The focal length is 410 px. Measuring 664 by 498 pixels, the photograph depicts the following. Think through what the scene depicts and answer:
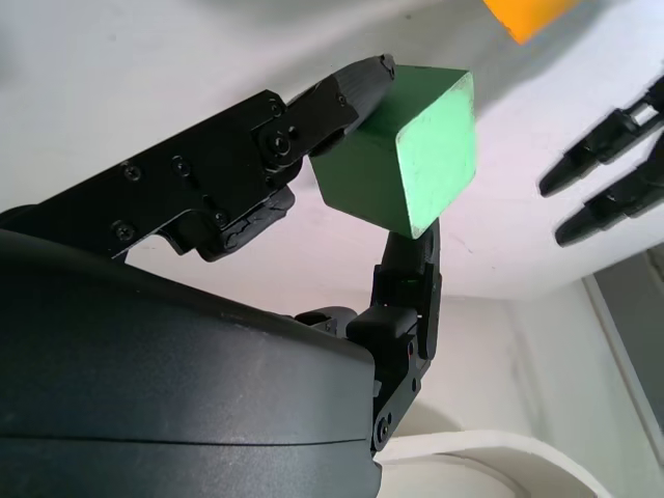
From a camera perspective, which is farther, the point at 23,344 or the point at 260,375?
the point at 260,375

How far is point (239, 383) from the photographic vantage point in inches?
2.65

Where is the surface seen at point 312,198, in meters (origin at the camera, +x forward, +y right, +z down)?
(0.484, -0.033, -0.061)

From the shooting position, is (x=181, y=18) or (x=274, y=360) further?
(x=181, y=18)

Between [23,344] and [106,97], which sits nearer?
[23,344]

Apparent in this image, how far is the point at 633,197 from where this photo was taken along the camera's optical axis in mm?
286

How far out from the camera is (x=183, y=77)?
312 millimetres

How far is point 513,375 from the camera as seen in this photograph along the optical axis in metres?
0.823

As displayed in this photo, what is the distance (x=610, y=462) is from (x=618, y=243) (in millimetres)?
473

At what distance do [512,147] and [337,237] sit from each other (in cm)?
25.0

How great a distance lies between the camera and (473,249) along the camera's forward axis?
64.1cm

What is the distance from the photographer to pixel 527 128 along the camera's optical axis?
40.5 cm

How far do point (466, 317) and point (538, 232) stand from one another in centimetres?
28.2

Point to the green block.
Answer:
(404, 148)

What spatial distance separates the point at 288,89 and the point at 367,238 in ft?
0.938

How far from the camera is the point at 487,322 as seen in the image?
0.850 m

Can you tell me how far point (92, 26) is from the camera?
0.888 feet

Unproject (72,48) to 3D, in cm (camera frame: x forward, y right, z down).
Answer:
(28.3, -18.8, -14.1)

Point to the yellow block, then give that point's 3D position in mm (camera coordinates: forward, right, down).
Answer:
(528,16), at (185, 86, -107)
